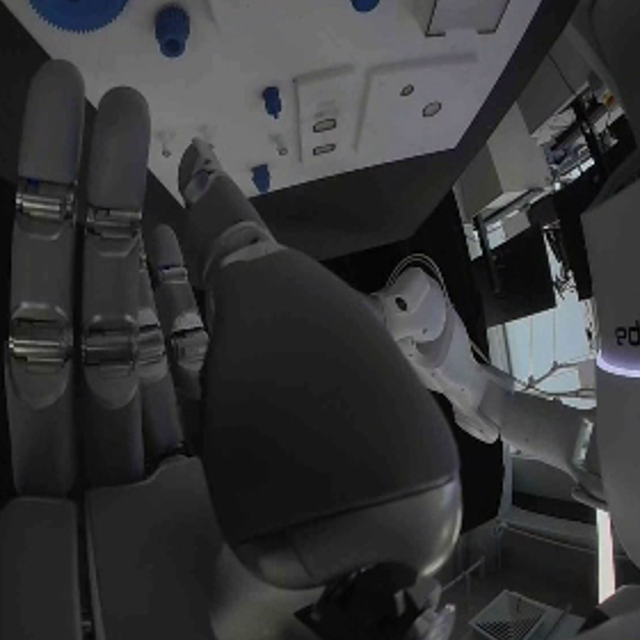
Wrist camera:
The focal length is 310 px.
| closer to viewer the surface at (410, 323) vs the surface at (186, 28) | surface at (186, 28) |
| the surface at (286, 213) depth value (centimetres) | 46.5 |
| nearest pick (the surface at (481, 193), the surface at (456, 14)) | surface at (456, 14) |
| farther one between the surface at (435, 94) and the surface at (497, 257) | surface at (497, 257) |
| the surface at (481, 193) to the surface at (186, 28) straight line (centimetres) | 166.7 |
